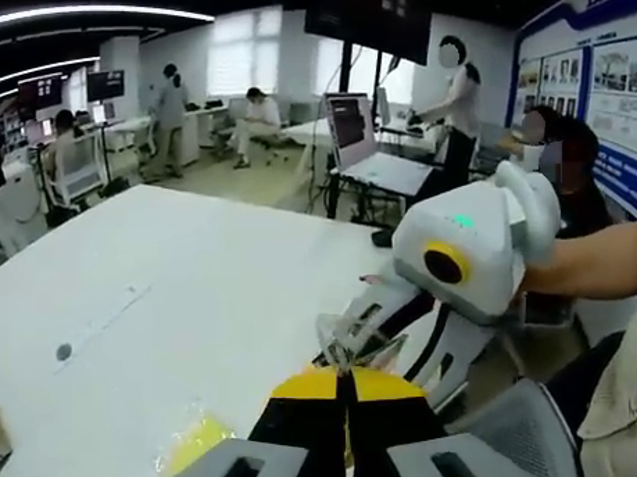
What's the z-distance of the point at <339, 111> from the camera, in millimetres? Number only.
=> 858
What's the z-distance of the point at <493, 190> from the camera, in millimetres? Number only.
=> 131
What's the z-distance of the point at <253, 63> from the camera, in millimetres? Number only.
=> 4339
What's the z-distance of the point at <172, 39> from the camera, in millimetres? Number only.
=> 4494
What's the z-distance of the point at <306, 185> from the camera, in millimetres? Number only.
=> 3165
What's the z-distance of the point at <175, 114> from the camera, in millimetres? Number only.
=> 3055
